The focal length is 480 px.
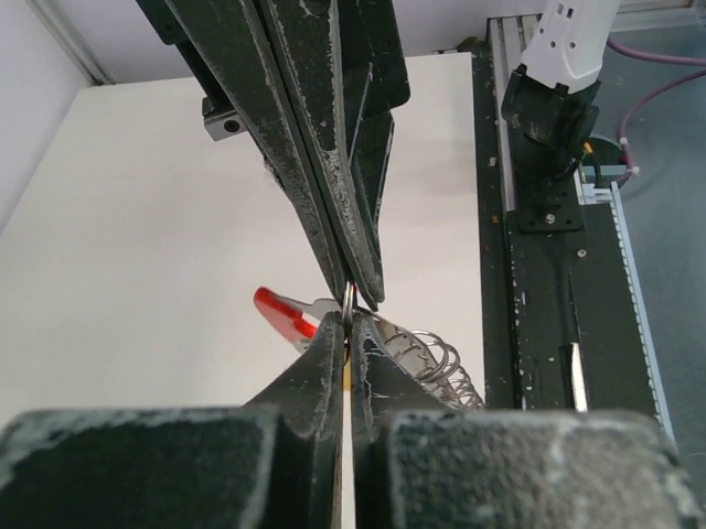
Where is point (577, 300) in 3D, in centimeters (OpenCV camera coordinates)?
(23.6, 3.8, 49.7)

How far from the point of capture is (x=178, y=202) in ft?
2.232

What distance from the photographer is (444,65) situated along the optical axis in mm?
727

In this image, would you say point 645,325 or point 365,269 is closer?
point 365,269

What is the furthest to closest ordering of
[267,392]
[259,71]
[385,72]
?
[385,72] → [259,71] → [267,392]

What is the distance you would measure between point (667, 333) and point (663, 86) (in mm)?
359

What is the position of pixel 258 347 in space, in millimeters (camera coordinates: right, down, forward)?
(-108, 95, 542)

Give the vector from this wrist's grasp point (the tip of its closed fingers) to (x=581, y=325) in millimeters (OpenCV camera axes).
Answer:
(236, 44, 334)

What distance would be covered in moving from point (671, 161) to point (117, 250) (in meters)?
0.722

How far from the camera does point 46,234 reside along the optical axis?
696 millimetres

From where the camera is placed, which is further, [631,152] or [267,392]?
[631,152]

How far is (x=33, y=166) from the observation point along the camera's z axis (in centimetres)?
77.9

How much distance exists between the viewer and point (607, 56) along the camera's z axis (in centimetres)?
67.3

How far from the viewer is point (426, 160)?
0.637 m

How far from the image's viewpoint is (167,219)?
666 millimetres

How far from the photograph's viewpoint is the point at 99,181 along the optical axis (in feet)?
2.402

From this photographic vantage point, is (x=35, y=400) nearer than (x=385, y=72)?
No

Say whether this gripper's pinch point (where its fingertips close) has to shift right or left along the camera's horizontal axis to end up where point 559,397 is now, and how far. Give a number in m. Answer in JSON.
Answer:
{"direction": "right", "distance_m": 0.201}

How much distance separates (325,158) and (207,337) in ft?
1.580

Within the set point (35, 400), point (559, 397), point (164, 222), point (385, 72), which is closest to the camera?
point (385, 72)

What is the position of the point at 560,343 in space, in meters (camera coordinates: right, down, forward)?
(0.211, 0.080, 0.480)

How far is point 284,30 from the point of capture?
115mm

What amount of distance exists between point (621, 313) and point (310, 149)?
467mm

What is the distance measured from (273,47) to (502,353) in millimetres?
444

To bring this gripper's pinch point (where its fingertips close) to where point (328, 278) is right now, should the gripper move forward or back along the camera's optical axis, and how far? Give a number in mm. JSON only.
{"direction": "back", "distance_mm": 18}

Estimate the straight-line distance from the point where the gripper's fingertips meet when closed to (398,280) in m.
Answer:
0.408

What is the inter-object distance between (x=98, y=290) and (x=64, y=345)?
0.080 meters
